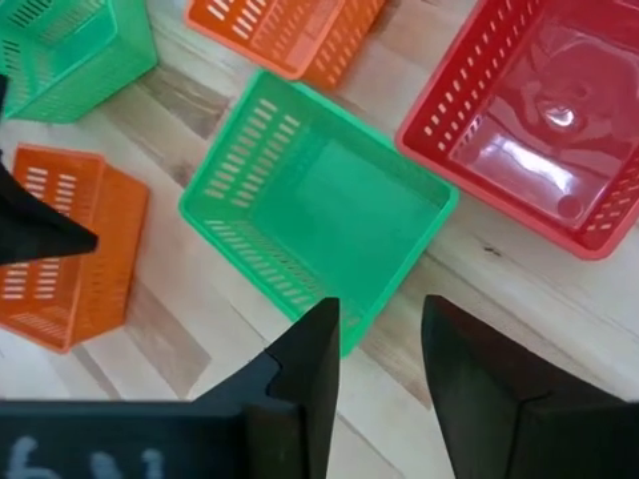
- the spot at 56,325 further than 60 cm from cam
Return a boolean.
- False
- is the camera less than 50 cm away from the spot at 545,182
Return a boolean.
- True
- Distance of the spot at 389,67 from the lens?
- 30.6 cm.
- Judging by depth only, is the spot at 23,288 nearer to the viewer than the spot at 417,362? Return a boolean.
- False
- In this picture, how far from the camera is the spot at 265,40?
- 34.8 cm.
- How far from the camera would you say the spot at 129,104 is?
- 41.9 cm.
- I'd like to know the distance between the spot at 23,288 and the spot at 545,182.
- 41.2 cm.
